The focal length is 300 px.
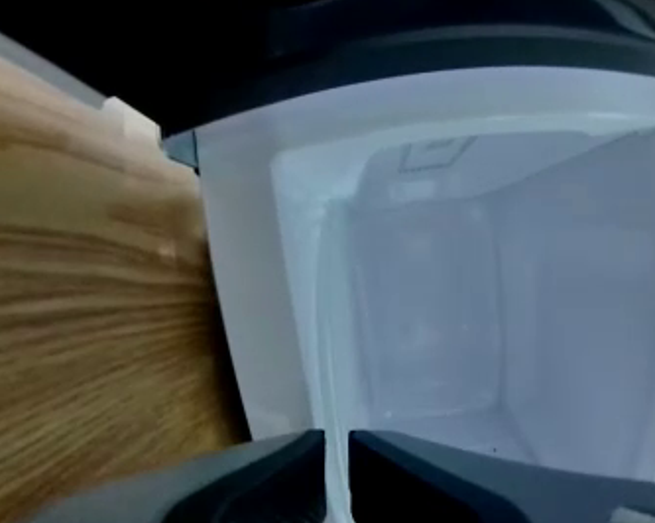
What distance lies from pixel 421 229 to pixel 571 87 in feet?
0.956

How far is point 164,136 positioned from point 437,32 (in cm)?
8.5

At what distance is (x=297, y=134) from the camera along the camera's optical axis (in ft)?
0.316

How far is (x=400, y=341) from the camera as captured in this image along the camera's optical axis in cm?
37.5

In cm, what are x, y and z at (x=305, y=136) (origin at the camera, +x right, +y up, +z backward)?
(-0.7, 4.2, -9.7)

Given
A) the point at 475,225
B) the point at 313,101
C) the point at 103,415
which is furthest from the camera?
the point at 475,225

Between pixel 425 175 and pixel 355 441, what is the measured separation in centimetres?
29.2

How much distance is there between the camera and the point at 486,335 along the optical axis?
13.90 inches

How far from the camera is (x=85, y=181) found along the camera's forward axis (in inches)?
2.82

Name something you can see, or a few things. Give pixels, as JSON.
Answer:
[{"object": "clear glass turntable plate", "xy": [333, 358]}]

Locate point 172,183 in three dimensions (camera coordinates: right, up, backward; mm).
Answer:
(-61, 31, -109)

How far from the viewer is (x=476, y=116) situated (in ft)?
0.293

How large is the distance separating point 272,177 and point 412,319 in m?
0.319

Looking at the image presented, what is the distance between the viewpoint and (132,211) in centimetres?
9.0

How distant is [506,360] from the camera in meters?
0.341

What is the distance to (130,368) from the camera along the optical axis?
0.079 metres

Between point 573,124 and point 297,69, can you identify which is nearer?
point 297,69

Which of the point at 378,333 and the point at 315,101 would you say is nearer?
the point at 315,101
